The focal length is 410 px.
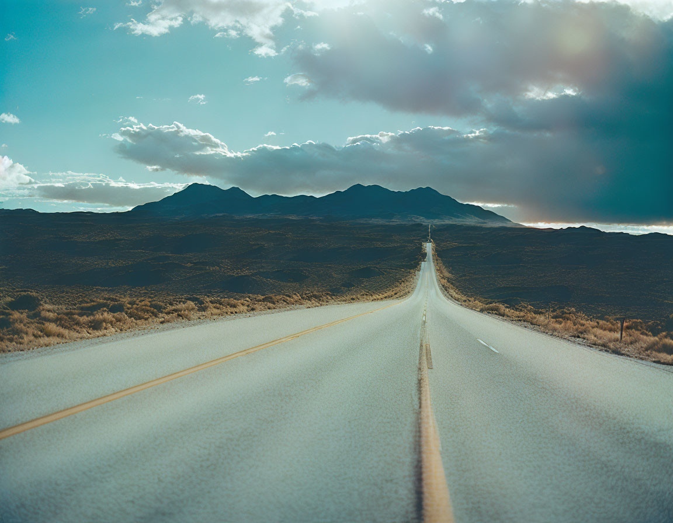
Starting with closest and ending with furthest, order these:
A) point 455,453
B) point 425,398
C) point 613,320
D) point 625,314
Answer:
point 455,453 < point 425,398 < point 613,320 < point 625,314

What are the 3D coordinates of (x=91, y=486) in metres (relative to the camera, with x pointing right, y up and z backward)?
(-2.00, -1.84, -3.34)

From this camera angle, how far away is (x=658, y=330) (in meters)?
20.3

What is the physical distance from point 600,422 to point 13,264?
85458mm

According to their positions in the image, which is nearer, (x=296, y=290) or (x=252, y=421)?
(x=252, y=421)

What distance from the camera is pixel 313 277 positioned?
68250 millimetres

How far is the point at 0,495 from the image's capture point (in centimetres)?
320

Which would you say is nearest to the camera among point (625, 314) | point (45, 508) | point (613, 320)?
point (45, 508)

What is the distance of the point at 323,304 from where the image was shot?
30406 millimetres

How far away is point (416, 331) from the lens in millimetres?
15508

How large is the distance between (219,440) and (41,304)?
94.1ft

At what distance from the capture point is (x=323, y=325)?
1572 cm

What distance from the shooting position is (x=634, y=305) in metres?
44.9

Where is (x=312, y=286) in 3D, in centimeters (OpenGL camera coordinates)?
(-357, -375, -6025)

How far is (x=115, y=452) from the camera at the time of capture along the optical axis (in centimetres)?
397

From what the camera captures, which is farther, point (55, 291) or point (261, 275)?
point (261, 275)

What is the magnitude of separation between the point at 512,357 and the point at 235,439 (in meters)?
8.32

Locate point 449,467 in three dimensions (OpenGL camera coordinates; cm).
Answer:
(106, -194, -384)

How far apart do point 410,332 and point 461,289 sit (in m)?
50.9

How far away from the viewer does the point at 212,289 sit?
171ft

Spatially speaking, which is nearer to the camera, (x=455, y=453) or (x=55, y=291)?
(x=455, y=453)

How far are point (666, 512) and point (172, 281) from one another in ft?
197

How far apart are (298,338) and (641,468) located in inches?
353
